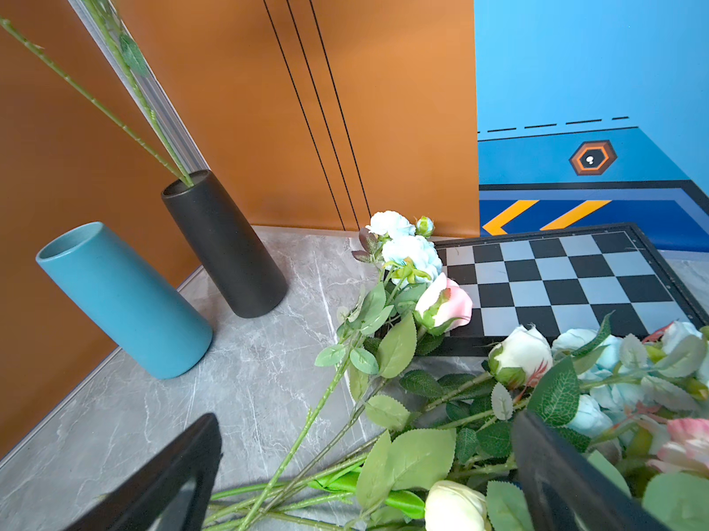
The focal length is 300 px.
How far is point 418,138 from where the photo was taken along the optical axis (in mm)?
441

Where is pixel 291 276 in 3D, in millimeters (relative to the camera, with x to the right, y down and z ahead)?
(-114, 18, 551)

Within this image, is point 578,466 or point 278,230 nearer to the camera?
point 578,466

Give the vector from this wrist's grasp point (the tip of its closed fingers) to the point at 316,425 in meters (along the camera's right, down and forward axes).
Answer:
(-0.047, 0.119, 0.246)

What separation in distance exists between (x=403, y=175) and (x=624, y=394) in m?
0.38

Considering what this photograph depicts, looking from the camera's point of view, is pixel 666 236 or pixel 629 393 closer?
pixel 629 393

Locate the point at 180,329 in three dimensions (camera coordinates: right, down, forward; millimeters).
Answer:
(-244, 84, 431)

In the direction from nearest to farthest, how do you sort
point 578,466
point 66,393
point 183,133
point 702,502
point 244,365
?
point 578,466 → point 702,502 → point 244,365 → point 66,393 → point 183,133

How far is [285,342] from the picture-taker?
1.452ft

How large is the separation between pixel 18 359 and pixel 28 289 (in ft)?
0.34

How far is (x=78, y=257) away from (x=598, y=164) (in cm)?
61.8

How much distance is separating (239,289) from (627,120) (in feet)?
1.74

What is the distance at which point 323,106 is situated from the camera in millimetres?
475

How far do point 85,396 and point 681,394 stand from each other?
718 mm

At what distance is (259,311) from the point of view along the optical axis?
19.00 inches

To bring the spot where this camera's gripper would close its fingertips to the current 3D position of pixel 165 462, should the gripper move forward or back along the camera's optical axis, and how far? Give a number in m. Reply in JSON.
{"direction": "back", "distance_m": 0.020}

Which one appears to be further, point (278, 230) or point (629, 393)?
point (278, 230)

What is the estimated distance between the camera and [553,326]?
299 mm

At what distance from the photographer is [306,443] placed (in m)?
0.33

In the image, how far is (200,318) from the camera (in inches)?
18.64

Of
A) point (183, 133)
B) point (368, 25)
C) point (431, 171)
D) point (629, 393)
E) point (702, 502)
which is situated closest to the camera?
point (702, 502)

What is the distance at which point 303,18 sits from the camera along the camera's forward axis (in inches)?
15.87

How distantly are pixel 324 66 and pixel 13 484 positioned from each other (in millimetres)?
670

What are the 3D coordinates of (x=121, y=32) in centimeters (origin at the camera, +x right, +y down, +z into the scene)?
(-19.4, -18.2, 25.2)

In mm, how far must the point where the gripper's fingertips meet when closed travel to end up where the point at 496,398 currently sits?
219

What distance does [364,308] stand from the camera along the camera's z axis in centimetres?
33.6

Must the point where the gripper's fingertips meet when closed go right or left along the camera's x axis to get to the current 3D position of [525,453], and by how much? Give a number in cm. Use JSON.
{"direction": "right", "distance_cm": 4.7}
